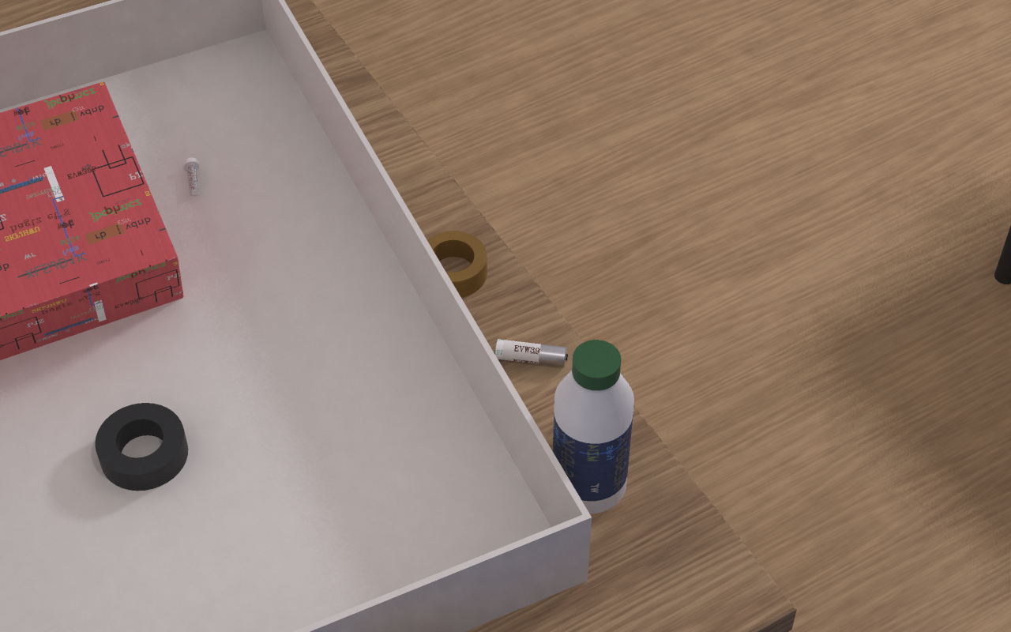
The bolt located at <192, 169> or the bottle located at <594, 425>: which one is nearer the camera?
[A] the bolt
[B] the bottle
[B] the bottle
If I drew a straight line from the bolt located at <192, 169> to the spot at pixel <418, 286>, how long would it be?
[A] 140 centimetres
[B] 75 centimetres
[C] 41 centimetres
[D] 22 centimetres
[D] 22 centimetres
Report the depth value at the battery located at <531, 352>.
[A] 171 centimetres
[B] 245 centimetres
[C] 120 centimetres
[C] 120 centimetres
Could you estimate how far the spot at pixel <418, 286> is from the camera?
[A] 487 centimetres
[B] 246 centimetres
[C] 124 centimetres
[C] 124 centimetres
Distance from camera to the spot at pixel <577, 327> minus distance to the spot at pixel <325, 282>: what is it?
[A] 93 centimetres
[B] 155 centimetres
[A] 93 centimetres
